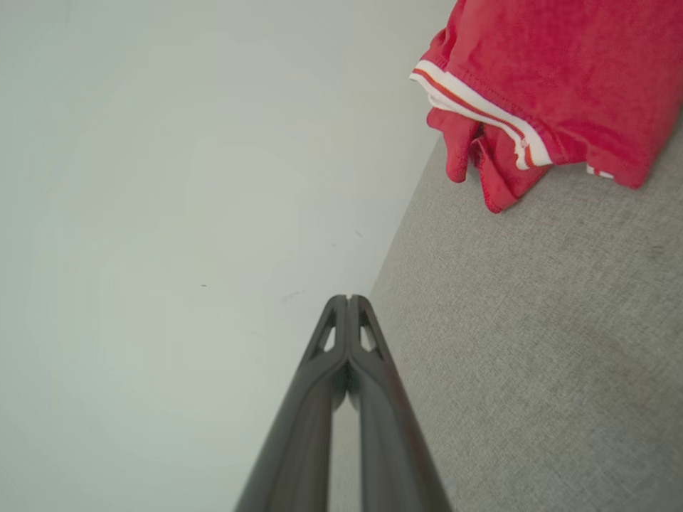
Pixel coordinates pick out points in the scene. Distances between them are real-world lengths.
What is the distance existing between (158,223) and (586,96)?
1.637 ft

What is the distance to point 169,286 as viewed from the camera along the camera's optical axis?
1.707ft

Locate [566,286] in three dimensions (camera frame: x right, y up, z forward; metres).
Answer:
(0.111, -0.015, 0.169)

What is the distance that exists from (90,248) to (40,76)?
22.1 cm

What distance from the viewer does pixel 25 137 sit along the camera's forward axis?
0.443 meters

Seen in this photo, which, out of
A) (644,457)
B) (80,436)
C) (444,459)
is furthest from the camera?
(80,436)

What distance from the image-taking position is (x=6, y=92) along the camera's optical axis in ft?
1.396

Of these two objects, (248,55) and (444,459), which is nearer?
(444,459)

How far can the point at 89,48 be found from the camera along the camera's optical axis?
1.380 feet

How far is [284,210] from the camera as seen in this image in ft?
1.652

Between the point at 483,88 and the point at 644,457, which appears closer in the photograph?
the point at 644,457

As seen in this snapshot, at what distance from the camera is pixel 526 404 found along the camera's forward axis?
17.2 centimetres

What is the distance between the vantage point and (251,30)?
1.408ft

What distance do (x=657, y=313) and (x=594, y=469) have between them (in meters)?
0.066

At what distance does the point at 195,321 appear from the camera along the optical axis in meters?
0.544

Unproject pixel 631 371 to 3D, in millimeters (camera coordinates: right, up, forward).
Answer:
(112, -45, 130)

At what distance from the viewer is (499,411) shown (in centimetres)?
19.1

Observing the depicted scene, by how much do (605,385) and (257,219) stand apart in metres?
0.442

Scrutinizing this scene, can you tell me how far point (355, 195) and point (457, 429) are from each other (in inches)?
13.96

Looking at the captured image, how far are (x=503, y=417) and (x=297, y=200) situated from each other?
1.266 ft

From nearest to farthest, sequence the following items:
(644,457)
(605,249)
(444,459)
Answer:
(644,457)
(605,249)
(444,459)

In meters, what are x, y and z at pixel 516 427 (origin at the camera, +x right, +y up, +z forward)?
(0.089, -0.087, 0.175)

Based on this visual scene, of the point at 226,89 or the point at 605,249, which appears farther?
the point at 226,89
